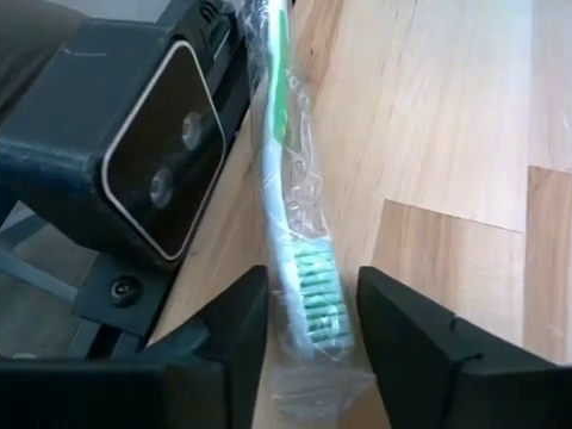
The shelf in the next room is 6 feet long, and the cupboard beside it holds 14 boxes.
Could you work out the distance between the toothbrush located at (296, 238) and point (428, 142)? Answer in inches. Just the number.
2.1
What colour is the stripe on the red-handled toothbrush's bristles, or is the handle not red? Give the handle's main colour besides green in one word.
White
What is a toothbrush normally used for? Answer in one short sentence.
It is used for cleaning teeth.
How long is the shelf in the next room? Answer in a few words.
6 feet long
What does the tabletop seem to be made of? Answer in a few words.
Light-coloured wood
